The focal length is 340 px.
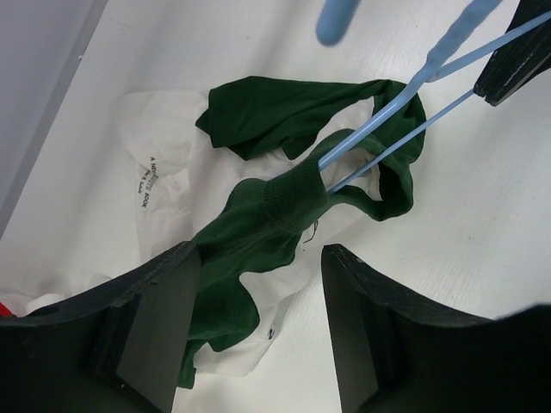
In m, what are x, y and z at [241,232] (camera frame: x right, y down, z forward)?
(-0.013, 0.009, 0.145)

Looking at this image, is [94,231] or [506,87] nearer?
[506,87]

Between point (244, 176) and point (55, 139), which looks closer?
point (244, 176)

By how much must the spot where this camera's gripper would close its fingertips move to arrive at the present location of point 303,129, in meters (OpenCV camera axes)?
(0.039, -0.106, 0.215)

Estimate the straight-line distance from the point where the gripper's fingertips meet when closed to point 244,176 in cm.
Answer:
27.6

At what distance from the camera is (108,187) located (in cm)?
46.7

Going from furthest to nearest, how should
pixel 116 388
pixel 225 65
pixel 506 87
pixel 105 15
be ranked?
pixel 105 15 > pixel 225 65 > pixel 506 87 > pixel 116 388

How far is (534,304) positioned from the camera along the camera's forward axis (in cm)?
38.4

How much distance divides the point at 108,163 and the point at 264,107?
23.8 cm

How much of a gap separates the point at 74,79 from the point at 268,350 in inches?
18.35

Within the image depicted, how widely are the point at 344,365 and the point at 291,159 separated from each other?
0.297 m

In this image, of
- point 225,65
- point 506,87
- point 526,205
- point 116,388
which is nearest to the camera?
point 116,388

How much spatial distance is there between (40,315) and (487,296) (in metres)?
0.450

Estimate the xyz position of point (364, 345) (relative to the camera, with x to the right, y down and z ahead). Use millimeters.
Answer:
(23, 34, 85)

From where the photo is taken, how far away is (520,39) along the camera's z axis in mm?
177

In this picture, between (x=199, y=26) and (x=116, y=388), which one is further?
(x=199, y=26)

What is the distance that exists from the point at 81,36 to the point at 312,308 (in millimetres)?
508

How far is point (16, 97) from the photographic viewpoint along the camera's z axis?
1.504 feet

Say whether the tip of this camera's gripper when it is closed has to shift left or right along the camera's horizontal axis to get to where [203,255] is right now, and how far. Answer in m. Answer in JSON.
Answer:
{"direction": "left", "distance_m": 0.026}

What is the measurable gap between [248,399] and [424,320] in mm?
434

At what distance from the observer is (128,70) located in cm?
46.7

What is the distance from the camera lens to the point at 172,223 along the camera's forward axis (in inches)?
17.39

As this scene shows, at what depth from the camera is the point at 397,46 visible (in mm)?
412

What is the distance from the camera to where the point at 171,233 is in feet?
1.450

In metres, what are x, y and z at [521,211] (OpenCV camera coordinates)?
(0.291, 0.000, 0.388)

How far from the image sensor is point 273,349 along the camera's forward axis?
0.430 m

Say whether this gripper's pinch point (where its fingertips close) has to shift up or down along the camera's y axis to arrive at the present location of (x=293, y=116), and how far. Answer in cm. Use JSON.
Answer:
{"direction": "up", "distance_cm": 12.1}
